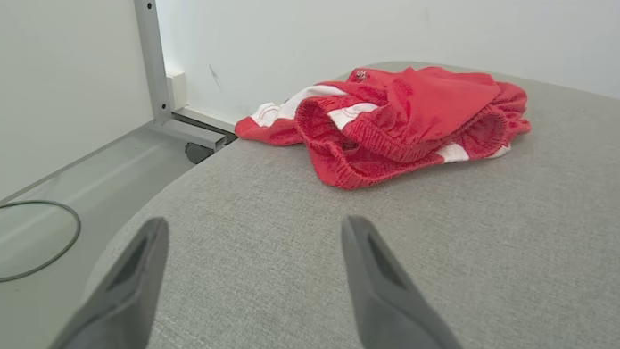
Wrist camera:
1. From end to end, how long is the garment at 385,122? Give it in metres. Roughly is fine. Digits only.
0.19
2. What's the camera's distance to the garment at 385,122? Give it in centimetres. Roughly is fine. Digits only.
28
